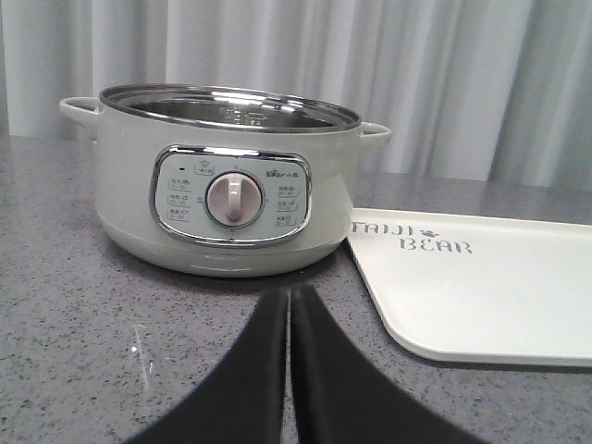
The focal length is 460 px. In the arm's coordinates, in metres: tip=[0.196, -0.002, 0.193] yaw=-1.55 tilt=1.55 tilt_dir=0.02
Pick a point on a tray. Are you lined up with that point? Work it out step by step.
Tray: at (467, 289)
Spot straight below the gripper: below the image
Offset right in the image ~ 0.176 m
Offset up in the image ~ 0.234 m
Image right, in the arm's axes = (cos(yaw), sin(yaw)) = (cos(-1.55), sin(-1.55)) = (0.021, -1.000)
Image up, in the arm's axes = (-sin(yaw), cos(yaw)) = (1.000, 0.021)
Move = offset right * image right + offset up * image up = 0.176 * (0.021, -1.000) + 0.234 * (1.000, 0.021) = (0.238, -0.171) m
Target = tip + move = (0.196, -0.002) + (0.238, -0.171) = (0.434, -0.173) m
Distance to move = sqrt(0.238**2 + (-0.171)**2) = 0.293 m
Lined up (within 0.02 m)? 0.293 >= 0.02, so no
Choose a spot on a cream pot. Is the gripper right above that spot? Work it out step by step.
Cream pot: at (228, 182)
Spot straight below the gripper: below the image
Offset right in the image ~ -0.031 m
Offset up in the image ~ 0.196 m
Image right, in the arm's axes = (cos(yaw), sin(yaw)) = (cos(-1.55), sin(-1.55)) = (0.021, -1.000)
Image up, in the arm's axes = (-sin(yaw), cos(yaw)) = (1.000, 0.021)
Move = offset right * image right + offset up * image up = -0.031 * (0.021, -1.000) + 0.196 * (1.000, 0.021) = (0.195, 0.035) m
Target = tip + move = (0.196, -0.002) + (0.195, 0.035) = (0.391, 0.033) m
Distance to move = sqrt(0.195**2 + 0.035**2) = 0.198 m
Lined up (within 0.02 m)? 0.198 >= 0.02, so no
